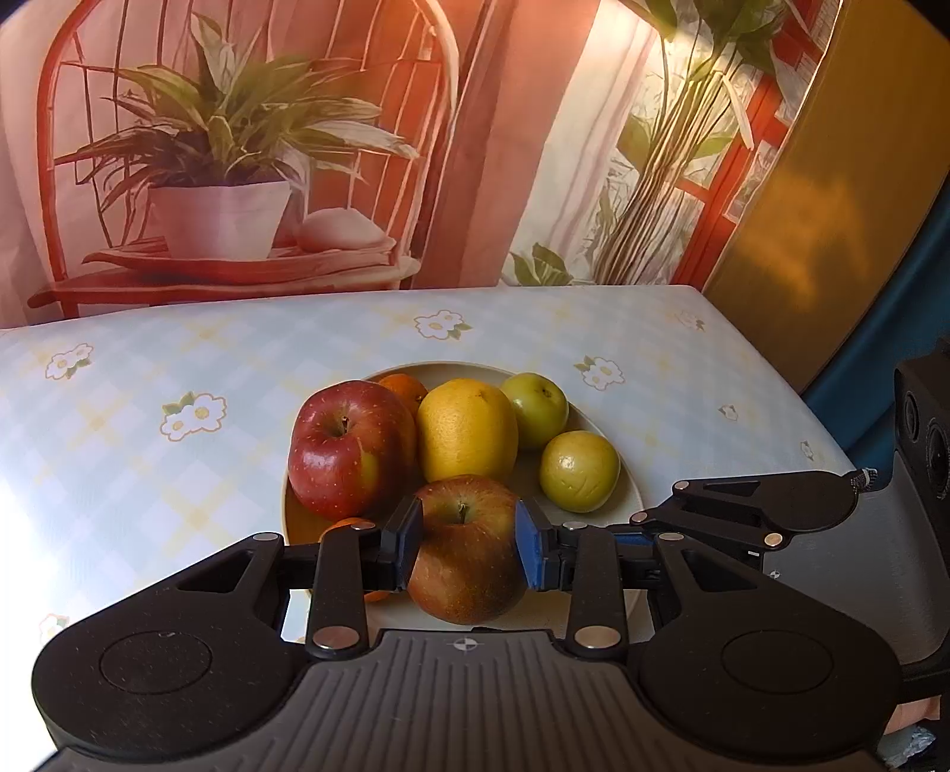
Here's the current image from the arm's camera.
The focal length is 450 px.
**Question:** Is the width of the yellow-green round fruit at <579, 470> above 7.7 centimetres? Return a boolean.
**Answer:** False

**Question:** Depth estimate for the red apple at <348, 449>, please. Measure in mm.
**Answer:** 186 millimetres

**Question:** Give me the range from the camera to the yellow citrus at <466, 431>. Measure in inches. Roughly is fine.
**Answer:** 8 inches

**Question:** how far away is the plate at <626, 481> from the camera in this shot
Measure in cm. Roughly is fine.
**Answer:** 26 centimetres

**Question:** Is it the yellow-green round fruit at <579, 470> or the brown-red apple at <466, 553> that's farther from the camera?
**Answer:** The yellow-green round fruit

